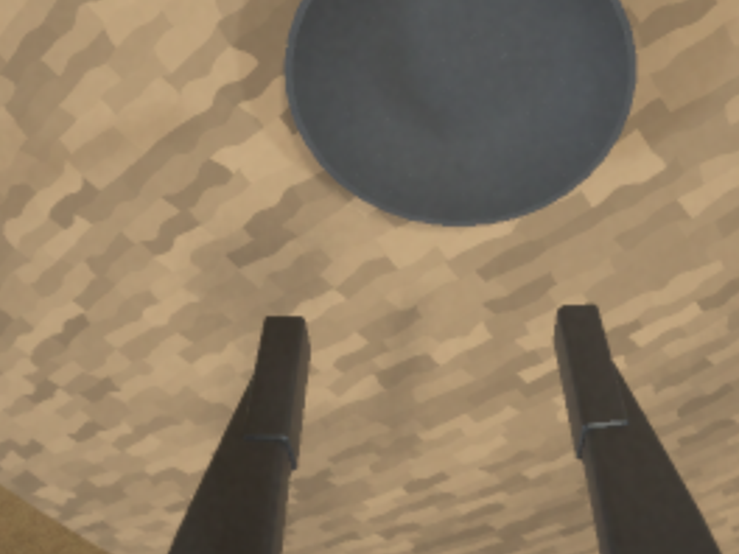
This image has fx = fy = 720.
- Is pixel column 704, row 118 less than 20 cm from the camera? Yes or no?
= no
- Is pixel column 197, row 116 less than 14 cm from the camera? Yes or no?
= no
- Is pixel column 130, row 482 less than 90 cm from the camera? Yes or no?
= yes
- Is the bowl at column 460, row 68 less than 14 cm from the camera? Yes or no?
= no
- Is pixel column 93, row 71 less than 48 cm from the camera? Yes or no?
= yes
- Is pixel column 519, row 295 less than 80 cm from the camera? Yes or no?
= yes
